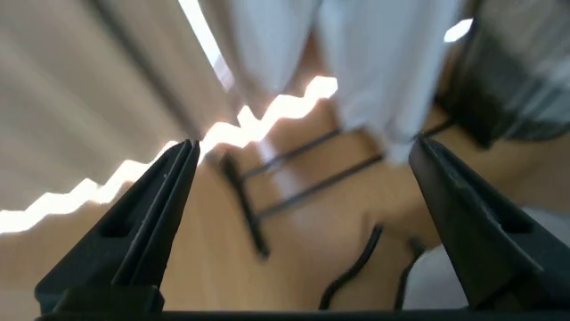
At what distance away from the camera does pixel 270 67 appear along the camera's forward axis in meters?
0.745

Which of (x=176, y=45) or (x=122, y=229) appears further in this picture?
(x=176, y=45)

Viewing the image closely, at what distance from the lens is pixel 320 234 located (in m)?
0.849

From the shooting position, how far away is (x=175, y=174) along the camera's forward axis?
125mm

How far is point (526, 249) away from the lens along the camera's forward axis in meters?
0.093

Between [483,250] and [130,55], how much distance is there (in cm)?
88.3

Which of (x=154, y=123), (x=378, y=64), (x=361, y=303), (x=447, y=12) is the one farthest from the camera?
(x=154, y=123)

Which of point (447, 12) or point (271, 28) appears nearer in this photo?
point (447, 12)

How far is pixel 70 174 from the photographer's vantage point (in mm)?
1038

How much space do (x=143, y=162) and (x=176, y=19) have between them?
588 millimetres

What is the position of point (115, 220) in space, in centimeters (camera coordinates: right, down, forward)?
(-5.9, 2.2, 10.2)

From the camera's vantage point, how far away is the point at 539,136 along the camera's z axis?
0.802 m

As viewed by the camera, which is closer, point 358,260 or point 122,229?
point 122,229

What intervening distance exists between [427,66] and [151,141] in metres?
0.928

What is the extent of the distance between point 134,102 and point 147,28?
0.246 m

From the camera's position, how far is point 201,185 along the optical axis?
40.19 inches

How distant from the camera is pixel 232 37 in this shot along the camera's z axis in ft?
2.662

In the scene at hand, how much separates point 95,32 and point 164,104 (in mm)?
274

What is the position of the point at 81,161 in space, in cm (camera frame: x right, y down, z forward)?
(-69.9, 1.4, 101.2)

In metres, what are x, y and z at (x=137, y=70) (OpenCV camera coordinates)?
(-0.402, -0.243, 0.811)

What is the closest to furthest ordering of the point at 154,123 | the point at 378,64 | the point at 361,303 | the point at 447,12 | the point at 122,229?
the point at 122,229 → the point at 447,12 → the point at 378,64 → the point at 361,303 → the point at 154,123

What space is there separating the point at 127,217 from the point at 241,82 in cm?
87.9

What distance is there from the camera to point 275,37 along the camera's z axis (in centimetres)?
66.9
